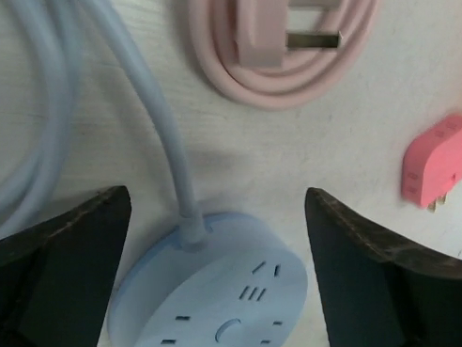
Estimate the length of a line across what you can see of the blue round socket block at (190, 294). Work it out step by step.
True span ≈ 9.7 cm
Edge pixels: (116, 294), (305, 294)
Apparent span = 305 − 116 = 189 px
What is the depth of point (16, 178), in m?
0.13
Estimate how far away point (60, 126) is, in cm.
12.9
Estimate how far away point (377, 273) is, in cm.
7.5
